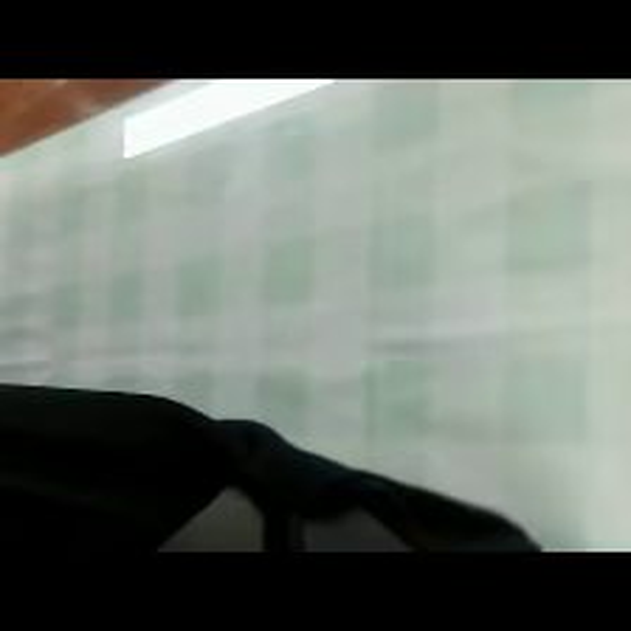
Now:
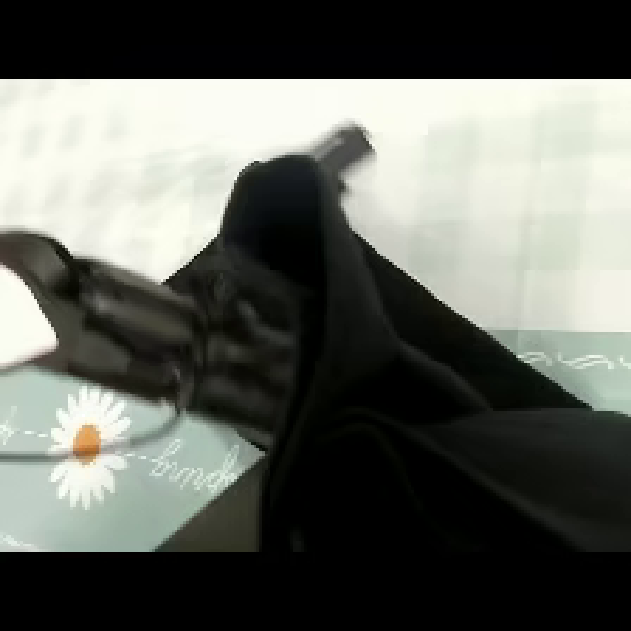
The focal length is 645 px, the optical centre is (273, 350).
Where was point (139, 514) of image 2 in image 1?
out of view
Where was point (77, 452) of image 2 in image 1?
out of view
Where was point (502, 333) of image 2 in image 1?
out of view
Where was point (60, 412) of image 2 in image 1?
out of view
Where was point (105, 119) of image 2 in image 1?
out of view
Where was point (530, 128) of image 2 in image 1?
[364, 382]
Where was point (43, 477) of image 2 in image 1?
out of view
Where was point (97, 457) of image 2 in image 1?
out of view
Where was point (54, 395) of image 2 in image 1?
out of view
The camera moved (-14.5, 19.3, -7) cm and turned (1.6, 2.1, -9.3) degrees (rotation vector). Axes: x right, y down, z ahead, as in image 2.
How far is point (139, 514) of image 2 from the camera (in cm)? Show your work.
In image 1: out of view, so can't triangulate
Depth ≈ 58.2 cm
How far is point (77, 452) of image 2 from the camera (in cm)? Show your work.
In image 1: out of view, so can't triangulate
Depth ≈ 64.4 cm
